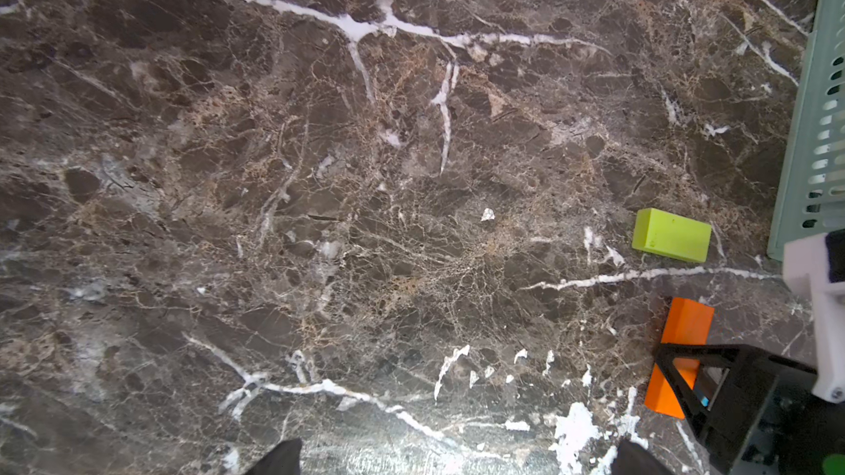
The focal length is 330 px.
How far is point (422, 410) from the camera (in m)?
0.234
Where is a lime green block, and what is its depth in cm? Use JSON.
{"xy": [671, 235], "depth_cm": 26.0}
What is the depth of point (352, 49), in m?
0.212
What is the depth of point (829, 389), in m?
0.164
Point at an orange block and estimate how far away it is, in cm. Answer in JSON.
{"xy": [688, 325], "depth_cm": 26.5}
